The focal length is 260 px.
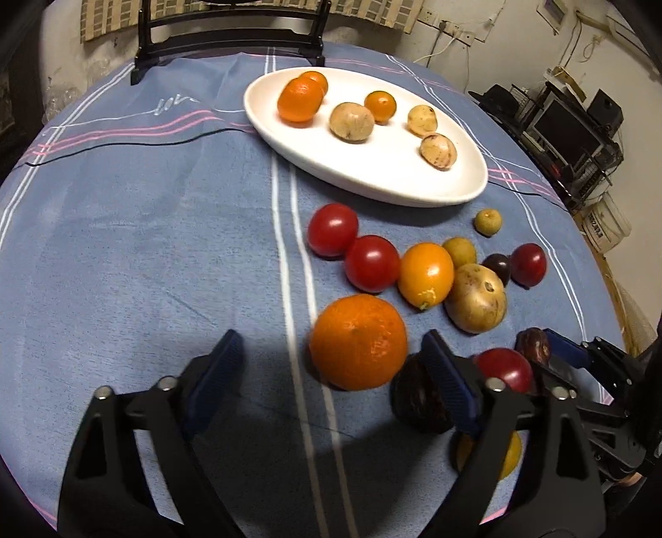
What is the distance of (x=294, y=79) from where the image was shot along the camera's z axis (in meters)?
0.19

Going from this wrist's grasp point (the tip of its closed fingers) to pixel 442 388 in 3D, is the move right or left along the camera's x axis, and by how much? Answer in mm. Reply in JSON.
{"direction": "right", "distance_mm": 45}

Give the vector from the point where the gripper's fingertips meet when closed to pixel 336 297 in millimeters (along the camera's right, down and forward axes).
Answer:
(3, -16, 9)

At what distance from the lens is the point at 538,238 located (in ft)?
0.78

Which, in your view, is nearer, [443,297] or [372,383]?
[372,383]

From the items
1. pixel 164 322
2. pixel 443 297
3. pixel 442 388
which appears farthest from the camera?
pixel 443 297

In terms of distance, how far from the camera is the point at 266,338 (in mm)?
119

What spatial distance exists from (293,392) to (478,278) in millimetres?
123

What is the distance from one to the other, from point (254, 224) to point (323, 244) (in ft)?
0.15

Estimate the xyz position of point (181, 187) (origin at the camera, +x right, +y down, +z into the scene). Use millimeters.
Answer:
(-106, -54, 153)

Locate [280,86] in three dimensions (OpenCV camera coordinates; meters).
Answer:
(-0.056, -0.195, 0.229)

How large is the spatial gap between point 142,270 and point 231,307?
0.198 feet

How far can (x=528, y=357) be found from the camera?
131 mm

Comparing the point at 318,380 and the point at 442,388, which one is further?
the point at 318,380

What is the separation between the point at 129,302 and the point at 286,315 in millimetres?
90

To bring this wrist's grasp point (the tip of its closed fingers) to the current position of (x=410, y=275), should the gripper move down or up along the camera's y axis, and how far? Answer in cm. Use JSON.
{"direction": "up", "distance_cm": 2.8}

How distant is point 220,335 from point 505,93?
146.2cm

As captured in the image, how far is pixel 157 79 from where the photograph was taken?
24.5cm

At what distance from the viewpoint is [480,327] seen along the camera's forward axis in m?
0.13

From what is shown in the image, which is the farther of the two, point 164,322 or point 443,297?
point 443,297

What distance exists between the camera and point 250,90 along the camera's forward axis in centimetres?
18.6

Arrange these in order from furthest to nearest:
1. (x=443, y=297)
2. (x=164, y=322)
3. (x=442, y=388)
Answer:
1. (x=443, y=297)
2. (x=164, y=322)
3. (x=442, y=388)

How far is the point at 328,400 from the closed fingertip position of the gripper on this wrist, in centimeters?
3.8

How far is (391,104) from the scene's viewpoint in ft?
0.77

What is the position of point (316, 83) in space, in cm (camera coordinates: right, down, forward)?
(-1.4, -16.6, 19.4)

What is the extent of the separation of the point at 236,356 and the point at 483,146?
41.8 centimetres

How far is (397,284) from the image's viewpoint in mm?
145
